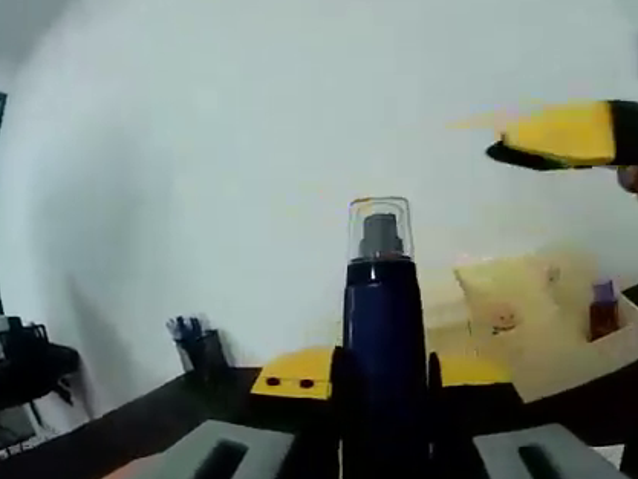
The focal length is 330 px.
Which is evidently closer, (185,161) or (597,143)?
(597,143)

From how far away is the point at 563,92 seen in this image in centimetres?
42.5

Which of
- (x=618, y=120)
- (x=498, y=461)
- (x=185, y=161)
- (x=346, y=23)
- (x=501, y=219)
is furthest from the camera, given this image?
(x=185, y=161)

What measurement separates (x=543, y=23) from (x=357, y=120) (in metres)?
0.447

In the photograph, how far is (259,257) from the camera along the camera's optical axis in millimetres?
635

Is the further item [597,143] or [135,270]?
[135,270]

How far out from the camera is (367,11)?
54.4 centimetres

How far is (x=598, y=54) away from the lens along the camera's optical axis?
0.385 m

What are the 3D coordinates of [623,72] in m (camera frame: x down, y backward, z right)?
(-0.327, -0.368, 0.604)

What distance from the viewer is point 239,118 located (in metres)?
0.644

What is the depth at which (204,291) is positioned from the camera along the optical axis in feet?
2.245

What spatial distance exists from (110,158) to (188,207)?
0.375 metres

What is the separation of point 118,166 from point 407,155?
30.49 inches

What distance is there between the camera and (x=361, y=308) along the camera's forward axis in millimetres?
122

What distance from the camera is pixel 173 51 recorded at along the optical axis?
2.359ft

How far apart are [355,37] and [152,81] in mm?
577

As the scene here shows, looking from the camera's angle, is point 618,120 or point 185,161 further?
point 185,161

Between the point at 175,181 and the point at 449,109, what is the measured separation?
611 millimetres

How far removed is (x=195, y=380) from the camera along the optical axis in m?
0.580

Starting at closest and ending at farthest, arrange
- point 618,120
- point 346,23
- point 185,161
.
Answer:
point 618,120, point 346,23, point 185,161

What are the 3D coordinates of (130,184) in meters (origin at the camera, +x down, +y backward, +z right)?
(-0.128, -0.760, -0.514)

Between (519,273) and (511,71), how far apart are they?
37.6 centimetres

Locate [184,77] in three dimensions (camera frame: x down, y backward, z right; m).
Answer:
(-0.391, -0.701, -0.361)
